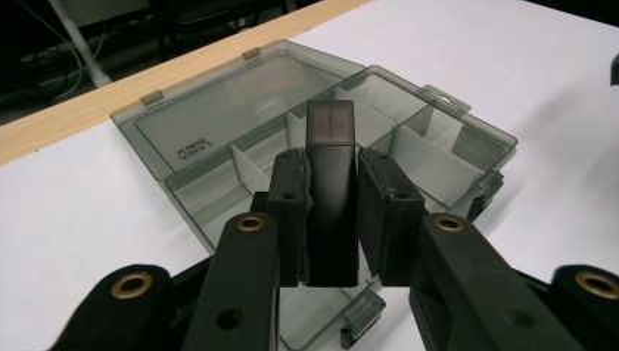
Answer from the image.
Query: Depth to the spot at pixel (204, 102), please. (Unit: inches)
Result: 12.3 in
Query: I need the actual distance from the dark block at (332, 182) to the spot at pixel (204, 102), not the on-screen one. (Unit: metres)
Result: 0.255 m
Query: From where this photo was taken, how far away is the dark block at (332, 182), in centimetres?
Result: 9.5 cm
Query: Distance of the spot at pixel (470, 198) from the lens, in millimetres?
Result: 195 mm
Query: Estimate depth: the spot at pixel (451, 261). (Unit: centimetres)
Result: 6.0 cm
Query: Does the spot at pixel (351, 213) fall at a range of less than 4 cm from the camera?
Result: No
